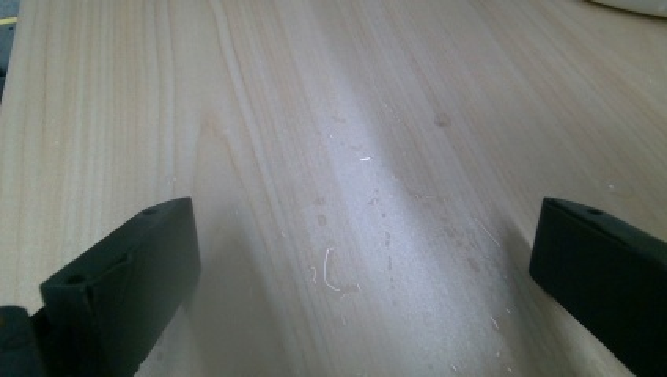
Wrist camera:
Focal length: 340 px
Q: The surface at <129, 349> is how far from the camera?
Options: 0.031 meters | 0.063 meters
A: 0.063 meters
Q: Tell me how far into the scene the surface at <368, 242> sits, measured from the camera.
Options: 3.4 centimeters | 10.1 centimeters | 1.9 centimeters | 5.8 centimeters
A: 10.1 centimeters
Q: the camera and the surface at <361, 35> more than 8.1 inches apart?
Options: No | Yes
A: No
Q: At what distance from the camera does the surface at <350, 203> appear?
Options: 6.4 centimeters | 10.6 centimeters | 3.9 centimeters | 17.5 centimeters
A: 10.6 centimeters
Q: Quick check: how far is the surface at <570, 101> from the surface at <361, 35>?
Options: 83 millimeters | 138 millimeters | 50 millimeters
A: 83 millimeters
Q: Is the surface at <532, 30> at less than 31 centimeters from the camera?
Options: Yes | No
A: Yes
